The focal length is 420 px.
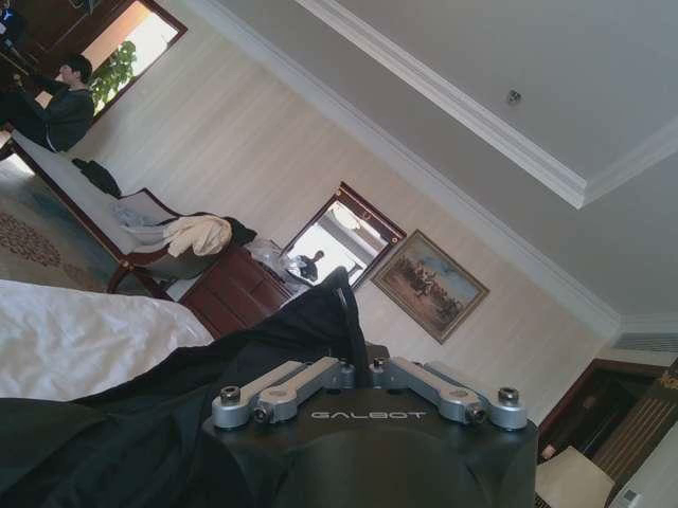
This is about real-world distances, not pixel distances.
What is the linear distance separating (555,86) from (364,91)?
166.8 cm

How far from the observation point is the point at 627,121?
1.97m

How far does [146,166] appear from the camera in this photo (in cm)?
404.8

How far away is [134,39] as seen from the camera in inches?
175.84

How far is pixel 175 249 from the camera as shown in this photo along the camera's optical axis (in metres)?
3.00

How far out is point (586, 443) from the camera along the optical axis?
10.184 ft

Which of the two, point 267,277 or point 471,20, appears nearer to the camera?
point 471,20

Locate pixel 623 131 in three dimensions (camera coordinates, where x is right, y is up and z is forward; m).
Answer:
(1.439, 0.623, 2.035)

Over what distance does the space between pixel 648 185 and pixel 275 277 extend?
241.8 cm

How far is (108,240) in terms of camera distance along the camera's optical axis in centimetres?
311.3

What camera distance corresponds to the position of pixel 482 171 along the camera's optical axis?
3121 mm

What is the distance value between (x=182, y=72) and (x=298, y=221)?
2.03m

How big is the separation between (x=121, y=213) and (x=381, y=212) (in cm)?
219.0

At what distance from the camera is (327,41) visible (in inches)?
126.70

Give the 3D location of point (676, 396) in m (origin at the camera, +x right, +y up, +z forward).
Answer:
(1.861, -0.758, 2.229)

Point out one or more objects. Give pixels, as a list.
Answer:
- black clothes (127, 422)

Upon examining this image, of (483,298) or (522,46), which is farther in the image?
(483,298)
